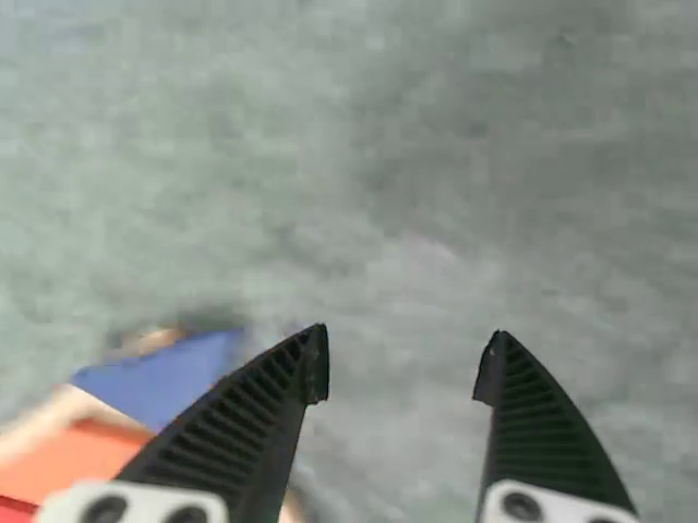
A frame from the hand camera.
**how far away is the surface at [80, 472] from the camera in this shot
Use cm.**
It's roughly 19.5 cm from the lens.

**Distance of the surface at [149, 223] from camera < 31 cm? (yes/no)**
yes

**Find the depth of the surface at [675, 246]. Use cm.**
Depth: 15.3 cm.

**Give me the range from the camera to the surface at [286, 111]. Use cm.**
Somewhere near 16.7 cm.

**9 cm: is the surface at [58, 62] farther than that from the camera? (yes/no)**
yes

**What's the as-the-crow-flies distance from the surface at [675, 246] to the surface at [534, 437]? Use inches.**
About 3.9 in apart.

